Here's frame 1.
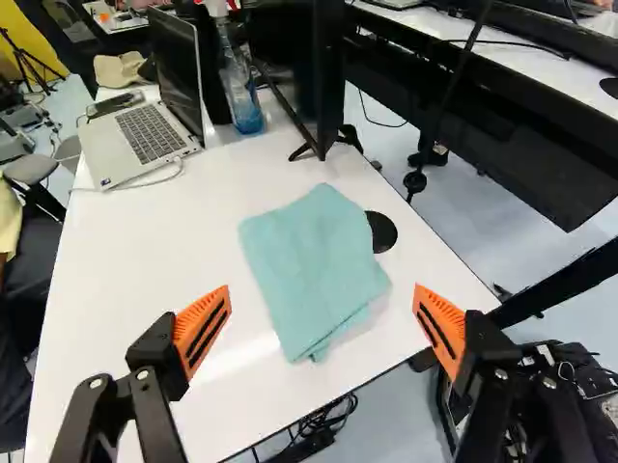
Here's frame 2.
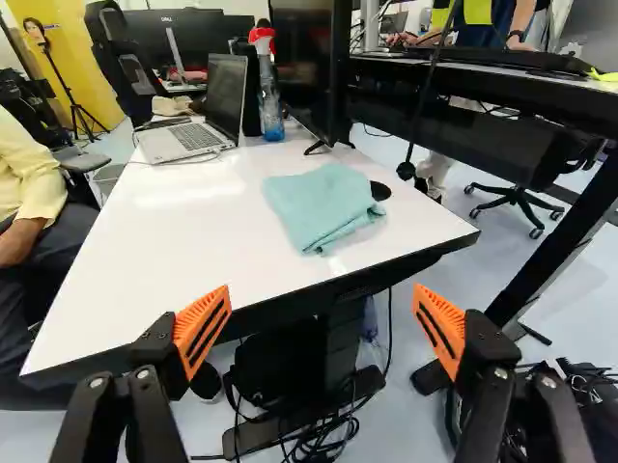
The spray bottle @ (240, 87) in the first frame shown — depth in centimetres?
The spray bottle @ (240, 87) in the first frame shown lies at roughly 48.7 centimetres from the camera.
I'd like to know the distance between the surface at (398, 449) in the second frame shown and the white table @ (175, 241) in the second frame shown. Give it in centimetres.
Going straight from the surface at (398, 449) in the second frame shown to the white table @ (175, 241) in the second frame shown covers 92.0 centimetres.
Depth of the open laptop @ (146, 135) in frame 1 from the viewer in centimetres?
Looking through the camera, the open laptop @ (146, 135) in frame 1 is about 55.3 centimetres away.
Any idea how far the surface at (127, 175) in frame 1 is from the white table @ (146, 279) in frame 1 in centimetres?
distance from the surface at (127, 175) in frame 1 to the white table @ (146, 279) in frame 1 is roughly 26.8 centimetres
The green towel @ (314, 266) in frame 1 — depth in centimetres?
The distance between the lens and the green towel @ (314, 266) in frame 1 is 33.6 centimetres.
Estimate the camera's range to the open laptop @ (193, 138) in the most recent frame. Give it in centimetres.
The open laptop @ (193, 138) in the most recent frame is at a depth of 69.6 centimetres.
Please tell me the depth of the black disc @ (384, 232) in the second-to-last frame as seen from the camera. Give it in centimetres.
The distance between the lens and the black disc @ (384, 232) in the second-to-last frame is 38.7 centimetres.
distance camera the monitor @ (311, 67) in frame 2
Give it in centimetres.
The estimated depth of the monitor @ (311, 67) in frame 2 from the camera is 55.6 centimetres.
